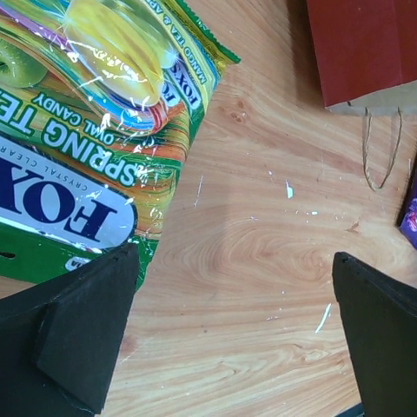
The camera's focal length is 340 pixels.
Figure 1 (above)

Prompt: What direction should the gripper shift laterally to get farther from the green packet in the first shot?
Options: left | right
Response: right

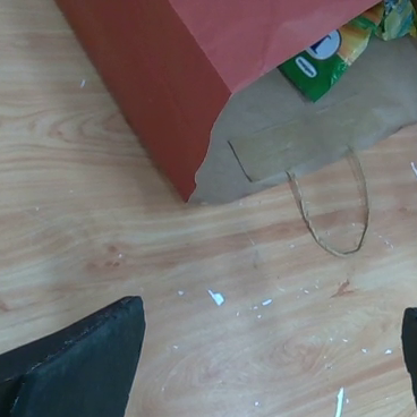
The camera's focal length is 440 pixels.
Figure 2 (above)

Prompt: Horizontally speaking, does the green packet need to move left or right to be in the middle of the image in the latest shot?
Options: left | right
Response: left

